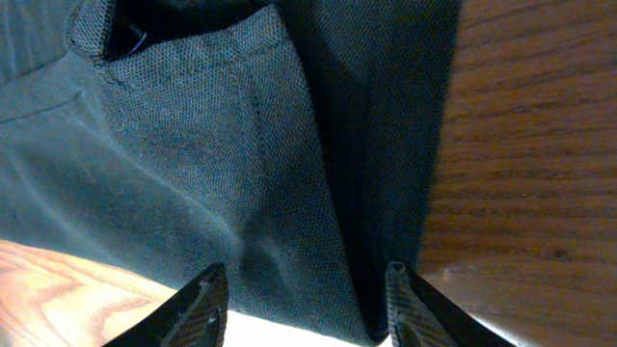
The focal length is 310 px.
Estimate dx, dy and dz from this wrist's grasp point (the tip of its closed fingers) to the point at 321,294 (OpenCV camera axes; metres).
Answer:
(0.005, 0.004, 0.004)

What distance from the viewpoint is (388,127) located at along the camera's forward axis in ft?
0.277

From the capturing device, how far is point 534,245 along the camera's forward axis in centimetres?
7.7

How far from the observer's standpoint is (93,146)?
0.155 m

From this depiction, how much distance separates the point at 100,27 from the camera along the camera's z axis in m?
0.106

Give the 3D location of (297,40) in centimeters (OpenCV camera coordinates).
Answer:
(-0.2, -3.8, 9.0)

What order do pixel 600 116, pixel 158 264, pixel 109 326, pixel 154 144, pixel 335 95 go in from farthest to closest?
pixel 109 326 → pixel 158 264 → pixel 154 144 → pixel 335 95 → pixel 600 116

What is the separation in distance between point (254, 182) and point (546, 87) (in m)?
0.079

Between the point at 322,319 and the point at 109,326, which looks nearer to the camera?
the point at 322,319

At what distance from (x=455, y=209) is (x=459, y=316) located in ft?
0.100

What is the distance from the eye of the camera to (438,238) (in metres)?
0.088

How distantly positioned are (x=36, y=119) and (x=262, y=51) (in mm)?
161

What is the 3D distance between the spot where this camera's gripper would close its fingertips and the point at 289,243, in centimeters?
1.4

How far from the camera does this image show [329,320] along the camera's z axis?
0.100 metres

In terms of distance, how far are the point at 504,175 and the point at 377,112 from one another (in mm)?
35

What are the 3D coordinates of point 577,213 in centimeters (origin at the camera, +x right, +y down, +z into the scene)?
(6.2, 0.9, 7.1)

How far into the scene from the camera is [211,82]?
0.316 feet

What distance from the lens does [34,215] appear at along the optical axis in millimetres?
213

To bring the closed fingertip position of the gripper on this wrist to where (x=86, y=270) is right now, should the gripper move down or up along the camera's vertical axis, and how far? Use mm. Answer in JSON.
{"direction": "down", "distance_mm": 31}

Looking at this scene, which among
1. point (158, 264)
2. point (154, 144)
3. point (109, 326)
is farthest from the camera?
point (109, 326)

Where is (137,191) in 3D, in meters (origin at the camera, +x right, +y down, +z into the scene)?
(-0.080, 0.009, 0.147)

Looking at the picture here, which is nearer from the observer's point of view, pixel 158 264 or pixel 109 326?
pixel 158 264

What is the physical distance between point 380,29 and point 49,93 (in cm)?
17.0

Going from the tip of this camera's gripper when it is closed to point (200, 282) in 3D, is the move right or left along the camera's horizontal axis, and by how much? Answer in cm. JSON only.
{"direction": "left", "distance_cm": 2.6}

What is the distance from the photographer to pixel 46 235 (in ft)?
0.695

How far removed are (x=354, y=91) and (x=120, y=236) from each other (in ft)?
0.468

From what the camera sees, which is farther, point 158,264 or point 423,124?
point 158,264
